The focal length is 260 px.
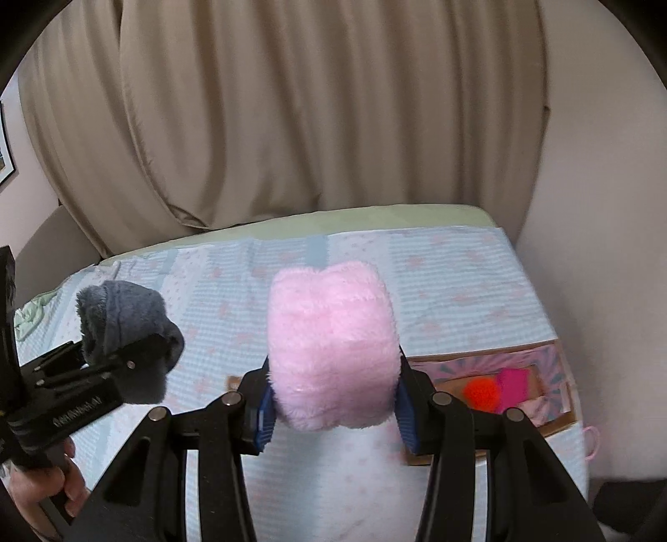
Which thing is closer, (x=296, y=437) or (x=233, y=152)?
(x=296, y=437)

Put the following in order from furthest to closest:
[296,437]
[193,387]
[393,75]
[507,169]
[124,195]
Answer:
[124,195], [507,169], [393,75], [193,387], [296,437]

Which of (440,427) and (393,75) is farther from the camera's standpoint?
(393,75)

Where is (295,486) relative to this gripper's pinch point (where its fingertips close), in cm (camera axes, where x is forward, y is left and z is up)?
(20.6, 7.1, -31.3)

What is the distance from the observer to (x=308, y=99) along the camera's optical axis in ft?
2.066

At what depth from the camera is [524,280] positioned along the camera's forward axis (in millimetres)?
543

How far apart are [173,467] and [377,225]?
0.770m

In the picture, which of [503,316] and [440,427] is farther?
[503,316]

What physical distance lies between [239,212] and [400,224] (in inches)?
22.03

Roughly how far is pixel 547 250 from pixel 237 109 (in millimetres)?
1079

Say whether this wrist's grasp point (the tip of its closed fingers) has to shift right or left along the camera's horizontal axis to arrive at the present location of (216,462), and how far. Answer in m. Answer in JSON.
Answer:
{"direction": "left", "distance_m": 0.031}

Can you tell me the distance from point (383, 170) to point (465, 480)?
859 mm

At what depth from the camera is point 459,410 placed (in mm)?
68

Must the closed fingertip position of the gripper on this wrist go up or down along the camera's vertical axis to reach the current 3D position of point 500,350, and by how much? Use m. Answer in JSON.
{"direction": "down", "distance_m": 0.079}

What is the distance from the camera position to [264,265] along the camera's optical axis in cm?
70.4

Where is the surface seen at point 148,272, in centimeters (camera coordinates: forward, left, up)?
(79.2, 71.6, 3.7)

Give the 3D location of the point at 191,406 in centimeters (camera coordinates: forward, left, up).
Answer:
(45.1, 31.6, -27.1)

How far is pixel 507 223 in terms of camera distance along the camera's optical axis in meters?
0.778

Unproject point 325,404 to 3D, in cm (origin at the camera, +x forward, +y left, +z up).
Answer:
(8.8, 0.4, -4.5)

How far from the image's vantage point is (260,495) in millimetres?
322

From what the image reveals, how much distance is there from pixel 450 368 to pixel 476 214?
0.603 metres

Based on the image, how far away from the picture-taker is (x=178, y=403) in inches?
17.95

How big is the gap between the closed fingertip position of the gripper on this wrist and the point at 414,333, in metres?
0.417

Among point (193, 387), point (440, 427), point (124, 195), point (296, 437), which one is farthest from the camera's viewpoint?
point (124, 195)

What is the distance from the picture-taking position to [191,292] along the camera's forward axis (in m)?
0.684

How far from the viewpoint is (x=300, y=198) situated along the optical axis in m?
0.871

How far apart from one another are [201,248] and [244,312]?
1.209ft
